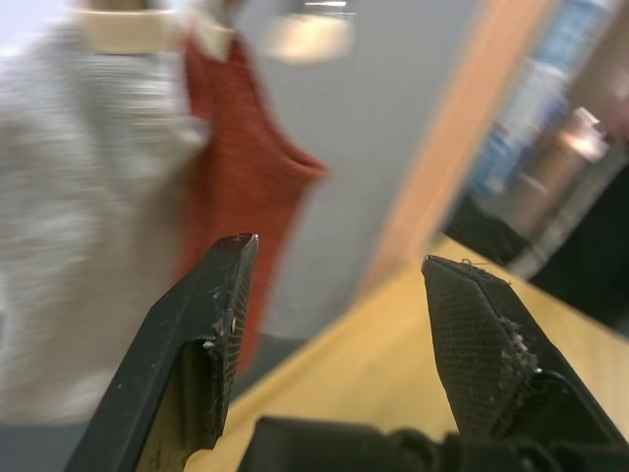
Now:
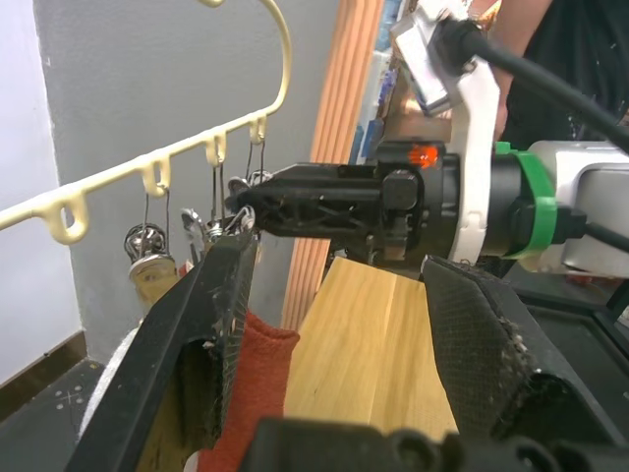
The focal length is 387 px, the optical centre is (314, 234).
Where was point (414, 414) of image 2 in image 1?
hidden
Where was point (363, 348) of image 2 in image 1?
hidden
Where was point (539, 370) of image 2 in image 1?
on the gripper
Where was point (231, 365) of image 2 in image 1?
on the gripper
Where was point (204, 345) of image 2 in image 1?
on the gripper
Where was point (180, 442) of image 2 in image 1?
on the gripper
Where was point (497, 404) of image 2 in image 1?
on the gripper
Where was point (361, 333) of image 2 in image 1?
hidden
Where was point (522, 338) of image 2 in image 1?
on the gripper
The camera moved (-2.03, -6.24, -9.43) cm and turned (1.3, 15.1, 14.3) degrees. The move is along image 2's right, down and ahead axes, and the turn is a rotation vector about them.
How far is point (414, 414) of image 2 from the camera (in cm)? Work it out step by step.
In image 1: hidden, so can't triangulate
Depth by eye ~ 37.8 cm
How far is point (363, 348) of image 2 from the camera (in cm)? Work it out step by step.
In image 1: hidden, so can't triangulate
Depth by eye ~ 44.7 cm
